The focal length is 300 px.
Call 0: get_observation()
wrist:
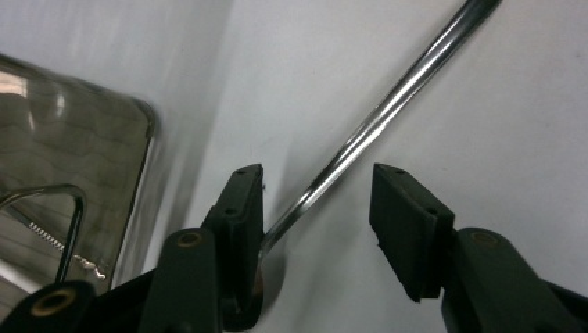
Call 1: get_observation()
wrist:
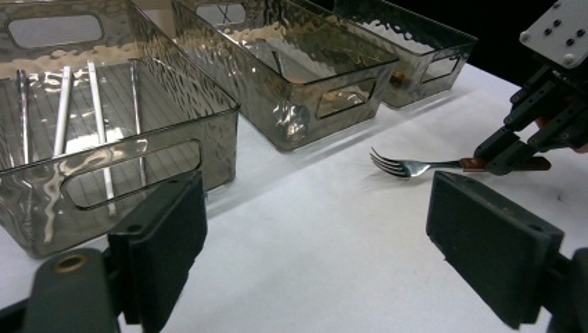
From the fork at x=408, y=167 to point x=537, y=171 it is 168 millimetres.
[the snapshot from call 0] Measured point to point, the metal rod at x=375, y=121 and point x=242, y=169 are 56 millimetres apart.
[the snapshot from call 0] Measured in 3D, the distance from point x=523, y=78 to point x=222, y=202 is 114 millimetres.
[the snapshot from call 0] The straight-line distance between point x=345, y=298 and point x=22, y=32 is 190 millimetres.
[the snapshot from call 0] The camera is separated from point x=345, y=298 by 121 millimetres.
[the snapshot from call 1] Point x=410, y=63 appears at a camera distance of 357 millimetres.
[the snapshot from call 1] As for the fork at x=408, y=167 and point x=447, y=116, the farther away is point x=447, y=116.
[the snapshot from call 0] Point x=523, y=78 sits 109 millimetres from the camera.
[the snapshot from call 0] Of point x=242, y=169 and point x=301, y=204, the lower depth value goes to point x=242, y=169.
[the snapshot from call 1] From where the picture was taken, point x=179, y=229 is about 77 millimetres away.
